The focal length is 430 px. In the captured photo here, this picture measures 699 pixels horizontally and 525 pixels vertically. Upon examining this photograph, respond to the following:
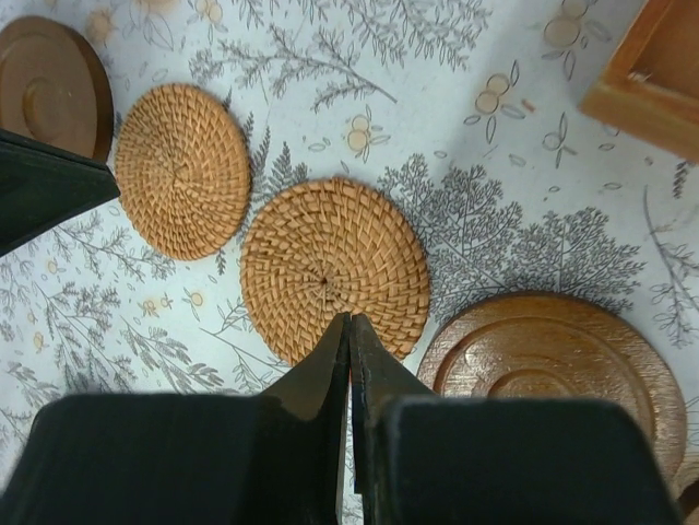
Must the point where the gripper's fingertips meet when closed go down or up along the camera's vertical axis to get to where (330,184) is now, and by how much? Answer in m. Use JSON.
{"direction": "up", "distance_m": 0.059}

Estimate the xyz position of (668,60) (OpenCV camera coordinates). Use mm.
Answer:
(113, -74, 152)

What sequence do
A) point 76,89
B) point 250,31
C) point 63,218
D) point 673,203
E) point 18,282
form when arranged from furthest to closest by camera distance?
point 18,282 → point 76,89 → point 250,31 → point 63,218 → point 673,203

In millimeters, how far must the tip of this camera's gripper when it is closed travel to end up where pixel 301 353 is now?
94

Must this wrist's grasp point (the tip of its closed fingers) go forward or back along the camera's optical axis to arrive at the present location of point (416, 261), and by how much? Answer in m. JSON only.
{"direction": "forward", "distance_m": 0.050}

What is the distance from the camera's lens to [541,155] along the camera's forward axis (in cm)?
17.6

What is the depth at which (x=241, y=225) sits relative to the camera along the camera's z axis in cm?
23.9

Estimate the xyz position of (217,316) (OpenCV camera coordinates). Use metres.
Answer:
(-0.082, 0.030, 0.258)

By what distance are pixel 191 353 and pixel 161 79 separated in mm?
166

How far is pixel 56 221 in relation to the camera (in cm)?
18.7

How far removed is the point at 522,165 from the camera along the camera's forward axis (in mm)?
180

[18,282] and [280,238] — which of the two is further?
[18,282]

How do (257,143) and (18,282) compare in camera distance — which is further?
(18,282)

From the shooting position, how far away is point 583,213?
0.572 ft

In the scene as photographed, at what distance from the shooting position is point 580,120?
0.17 m

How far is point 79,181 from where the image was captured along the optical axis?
0.18 metres

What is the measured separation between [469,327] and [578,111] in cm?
9.9

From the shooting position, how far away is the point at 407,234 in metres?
0.20

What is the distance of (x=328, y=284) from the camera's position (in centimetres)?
21.9

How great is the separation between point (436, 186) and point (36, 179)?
0.556 feet

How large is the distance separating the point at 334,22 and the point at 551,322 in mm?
166

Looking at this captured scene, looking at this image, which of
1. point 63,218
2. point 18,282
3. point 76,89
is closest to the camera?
point 63,218

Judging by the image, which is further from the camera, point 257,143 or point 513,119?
point 257,143

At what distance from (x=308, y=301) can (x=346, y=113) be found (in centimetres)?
9.6

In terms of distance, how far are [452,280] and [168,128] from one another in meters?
0.18

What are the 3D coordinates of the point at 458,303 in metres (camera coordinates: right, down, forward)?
(0.049, 0.017, 0.201)

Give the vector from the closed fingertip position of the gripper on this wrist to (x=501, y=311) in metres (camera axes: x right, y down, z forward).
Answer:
(0.064, 0.000, 0.034)
